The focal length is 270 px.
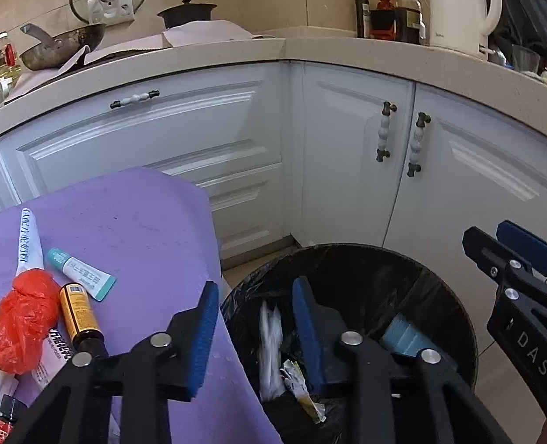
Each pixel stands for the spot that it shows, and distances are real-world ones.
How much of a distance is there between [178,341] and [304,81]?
68.3cm

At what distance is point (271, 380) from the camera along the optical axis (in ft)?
0.901

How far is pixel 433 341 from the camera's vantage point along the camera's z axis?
24.9cm

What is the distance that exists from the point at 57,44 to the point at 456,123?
934 mm

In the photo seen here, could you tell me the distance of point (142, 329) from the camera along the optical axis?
0.150 m

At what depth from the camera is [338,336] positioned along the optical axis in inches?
3.17

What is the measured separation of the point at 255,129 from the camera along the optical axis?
70.8cm

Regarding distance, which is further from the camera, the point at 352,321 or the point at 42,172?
the point at 42,172

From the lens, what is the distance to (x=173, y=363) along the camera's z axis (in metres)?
0.070

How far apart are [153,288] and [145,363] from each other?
0.125 metres

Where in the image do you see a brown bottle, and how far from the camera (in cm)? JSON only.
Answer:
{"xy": [80, 313], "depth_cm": 13.5}

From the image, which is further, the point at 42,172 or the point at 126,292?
the point at 42,172

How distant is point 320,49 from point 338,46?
6.2cm

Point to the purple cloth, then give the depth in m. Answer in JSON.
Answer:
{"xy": [146, 234], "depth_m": 0.228}

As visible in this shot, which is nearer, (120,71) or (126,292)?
(126,292)

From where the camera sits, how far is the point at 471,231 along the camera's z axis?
126mm

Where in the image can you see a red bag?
(25, 321)

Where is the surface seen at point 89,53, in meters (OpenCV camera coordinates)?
(-0.448, -0.423, 0.451)

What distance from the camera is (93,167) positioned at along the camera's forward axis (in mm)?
542

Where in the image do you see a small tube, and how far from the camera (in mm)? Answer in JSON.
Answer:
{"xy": [80, 273], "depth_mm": 175}

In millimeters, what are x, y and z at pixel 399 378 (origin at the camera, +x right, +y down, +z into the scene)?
(38, 46, 64)
